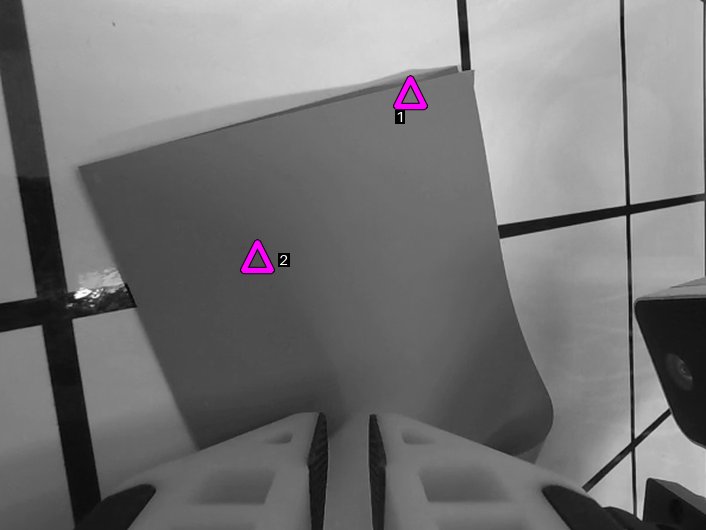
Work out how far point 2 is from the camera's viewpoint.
87 mm
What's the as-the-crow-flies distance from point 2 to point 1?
55 mm
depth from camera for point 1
110 mm
